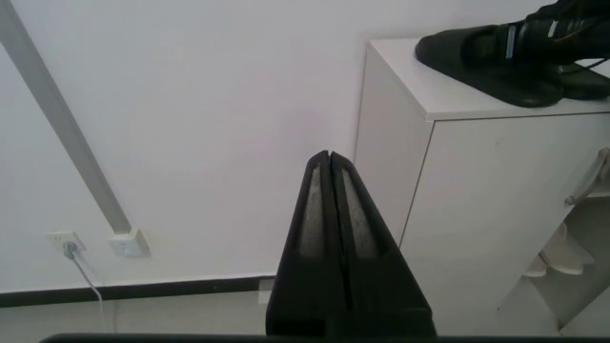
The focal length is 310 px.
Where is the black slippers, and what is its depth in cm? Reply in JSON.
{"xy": [492, 50], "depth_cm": 32.2}
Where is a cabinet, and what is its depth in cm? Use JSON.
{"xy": [477, 191], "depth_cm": 33.9}
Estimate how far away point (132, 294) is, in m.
0.785
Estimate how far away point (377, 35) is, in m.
0.470
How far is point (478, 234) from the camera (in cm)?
39.2
